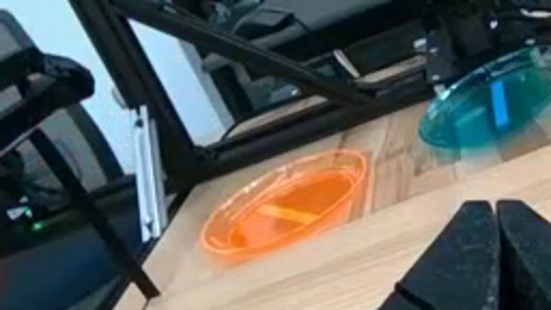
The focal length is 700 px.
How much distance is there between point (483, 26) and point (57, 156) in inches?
17.18

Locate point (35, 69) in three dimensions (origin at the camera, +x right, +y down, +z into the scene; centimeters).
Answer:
(-32.6, -12.2, 106.7)

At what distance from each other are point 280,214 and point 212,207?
4.80 inches

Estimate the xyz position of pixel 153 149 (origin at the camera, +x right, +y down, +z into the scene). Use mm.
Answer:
(-126, -7, 812)

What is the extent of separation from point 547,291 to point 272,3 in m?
1.36

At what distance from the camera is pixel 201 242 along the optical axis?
680 millimetres

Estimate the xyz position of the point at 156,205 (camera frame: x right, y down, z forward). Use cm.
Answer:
(-11.8, 5.1, 77.9)

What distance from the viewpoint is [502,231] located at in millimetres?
87

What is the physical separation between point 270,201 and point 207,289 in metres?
0.22

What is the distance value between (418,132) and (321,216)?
147 mm

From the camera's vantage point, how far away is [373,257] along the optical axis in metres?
0.41

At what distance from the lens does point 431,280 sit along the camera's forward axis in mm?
74

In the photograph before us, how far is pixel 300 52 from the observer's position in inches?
44.84

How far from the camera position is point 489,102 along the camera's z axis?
60.8cm

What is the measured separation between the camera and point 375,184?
0.62m

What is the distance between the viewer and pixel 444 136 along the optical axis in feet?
2.01

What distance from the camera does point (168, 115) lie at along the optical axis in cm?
83.1

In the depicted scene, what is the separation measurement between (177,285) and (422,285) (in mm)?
565
